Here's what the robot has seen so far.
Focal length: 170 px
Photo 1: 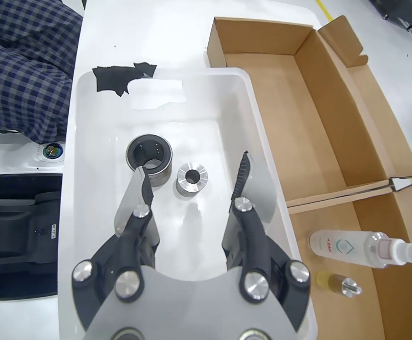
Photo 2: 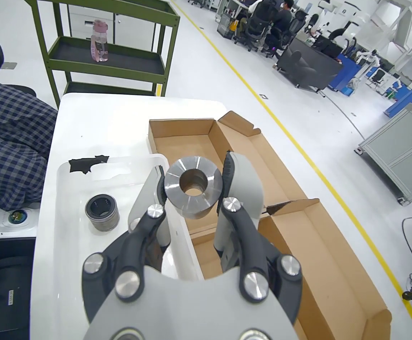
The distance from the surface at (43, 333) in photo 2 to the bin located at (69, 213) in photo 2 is twenty centimetres.
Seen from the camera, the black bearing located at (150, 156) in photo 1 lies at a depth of twenty-two centimetres.
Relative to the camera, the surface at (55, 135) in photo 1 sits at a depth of forty centimetres.
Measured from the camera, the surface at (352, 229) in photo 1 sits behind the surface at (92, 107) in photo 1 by nine centimetres.
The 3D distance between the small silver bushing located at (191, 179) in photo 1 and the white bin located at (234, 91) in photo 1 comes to thirteen centimetres.
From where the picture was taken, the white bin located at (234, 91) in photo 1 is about twenty-three centimetres away.
